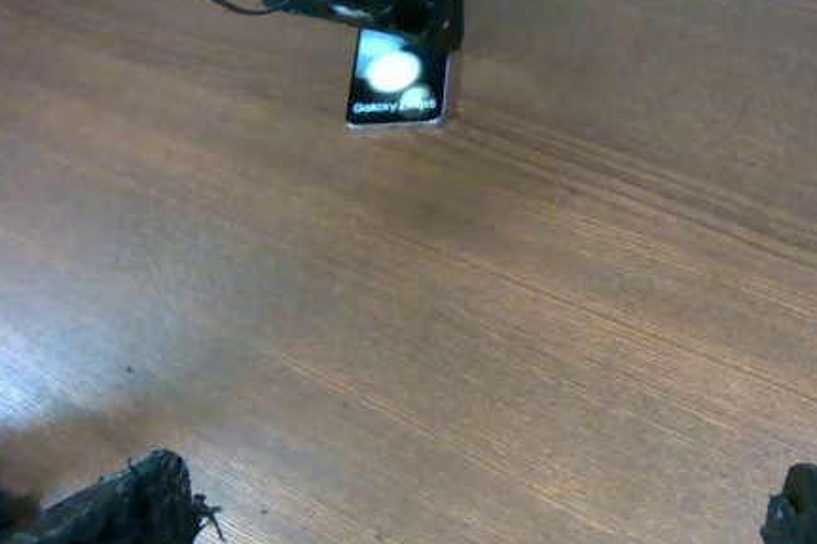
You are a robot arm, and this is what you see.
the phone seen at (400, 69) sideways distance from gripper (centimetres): 7 left
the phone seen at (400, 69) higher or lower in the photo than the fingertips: higher
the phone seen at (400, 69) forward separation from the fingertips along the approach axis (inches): 15
